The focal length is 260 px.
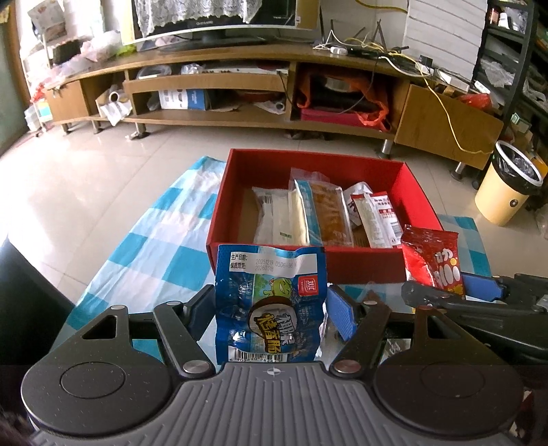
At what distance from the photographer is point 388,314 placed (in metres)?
0.092

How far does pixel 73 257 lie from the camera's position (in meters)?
0.623

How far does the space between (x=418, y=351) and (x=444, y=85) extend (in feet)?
3.124

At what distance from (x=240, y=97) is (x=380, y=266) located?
99.0cm

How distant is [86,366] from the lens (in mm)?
49

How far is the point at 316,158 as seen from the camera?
1.220 ft

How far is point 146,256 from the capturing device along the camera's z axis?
0.314m

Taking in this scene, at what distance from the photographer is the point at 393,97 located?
0.832 meters

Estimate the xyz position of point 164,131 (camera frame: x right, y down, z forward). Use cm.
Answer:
(-52.0, -48.1, 108.1)

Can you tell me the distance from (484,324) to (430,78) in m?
0.926

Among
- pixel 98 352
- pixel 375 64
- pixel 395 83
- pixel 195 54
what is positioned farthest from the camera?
pixel 395 83

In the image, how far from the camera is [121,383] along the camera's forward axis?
4.7 cm

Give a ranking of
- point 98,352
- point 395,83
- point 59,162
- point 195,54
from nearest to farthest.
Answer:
point 98,352
point 195,54
point 395,83
point 59,162

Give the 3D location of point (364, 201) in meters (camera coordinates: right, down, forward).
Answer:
(0.133, -0.045, 0.359)

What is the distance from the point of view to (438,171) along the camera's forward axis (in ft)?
3.119

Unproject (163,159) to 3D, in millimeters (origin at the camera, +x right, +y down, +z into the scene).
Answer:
(-440, -291, 935)

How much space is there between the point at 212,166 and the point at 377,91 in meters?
0.761

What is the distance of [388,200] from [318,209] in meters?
0.124

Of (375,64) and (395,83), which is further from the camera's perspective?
(395,83)

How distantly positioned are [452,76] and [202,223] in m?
1.071

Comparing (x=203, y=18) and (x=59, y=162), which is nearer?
(x=203, y=18)

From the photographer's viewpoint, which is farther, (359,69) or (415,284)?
(359,69)

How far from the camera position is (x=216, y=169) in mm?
451
